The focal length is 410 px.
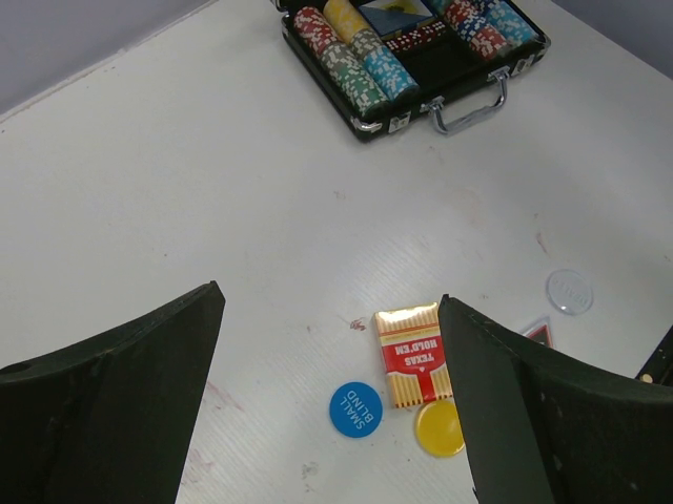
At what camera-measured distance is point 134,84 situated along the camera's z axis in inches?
20.52

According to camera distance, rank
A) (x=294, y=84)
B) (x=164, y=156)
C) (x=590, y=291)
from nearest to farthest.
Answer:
(x=590, y=291)
(x=164, y=156)
(x=294, y=84)

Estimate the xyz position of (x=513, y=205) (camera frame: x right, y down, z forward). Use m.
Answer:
(0.205, -0.061, 0.483)

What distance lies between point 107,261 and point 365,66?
0.374 m

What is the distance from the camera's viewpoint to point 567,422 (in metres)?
0.069

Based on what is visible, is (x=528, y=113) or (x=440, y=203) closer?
(x=440, y=203)

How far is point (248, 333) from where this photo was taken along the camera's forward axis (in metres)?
0.412

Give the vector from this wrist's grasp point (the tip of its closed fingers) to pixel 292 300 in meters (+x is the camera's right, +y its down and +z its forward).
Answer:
(-0.042, 0.027, 0.278)

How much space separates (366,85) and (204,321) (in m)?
0.411

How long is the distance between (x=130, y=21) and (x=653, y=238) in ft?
2.310

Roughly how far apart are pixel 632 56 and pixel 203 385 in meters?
0.728

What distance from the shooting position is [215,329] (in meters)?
0.153

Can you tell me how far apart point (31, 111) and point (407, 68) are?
0.475 m

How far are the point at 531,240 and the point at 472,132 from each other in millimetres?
157

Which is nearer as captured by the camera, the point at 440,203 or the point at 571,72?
the point at 440,203

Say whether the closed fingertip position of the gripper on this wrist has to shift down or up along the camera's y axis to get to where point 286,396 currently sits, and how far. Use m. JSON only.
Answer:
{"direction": "down", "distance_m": 0.114}

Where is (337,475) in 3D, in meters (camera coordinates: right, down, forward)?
(-0.002, 0.197, 0.369)

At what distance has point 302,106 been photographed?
52.0 centimetres

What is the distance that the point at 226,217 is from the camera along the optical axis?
0.458 meters

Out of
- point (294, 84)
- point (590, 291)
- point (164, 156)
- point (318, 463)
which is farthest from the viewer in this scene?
point (294, 84)

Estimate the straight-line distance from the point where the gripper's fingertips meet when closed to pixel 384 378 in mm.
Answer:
276

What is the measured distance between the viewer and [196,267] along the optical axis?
0.435 meters

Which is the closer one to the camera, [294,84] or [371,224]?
[371,224]

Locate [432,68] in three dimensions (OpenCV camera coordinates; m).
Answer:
(0.124, -0.250, 0.543)

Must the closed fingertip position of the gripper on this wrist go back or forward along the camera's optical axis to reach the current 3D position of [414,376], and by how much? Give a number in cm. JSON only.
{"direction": "forward", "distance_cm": 23.5}

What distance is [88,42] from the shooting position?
0.514 m

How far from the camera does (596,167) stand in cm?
50.9
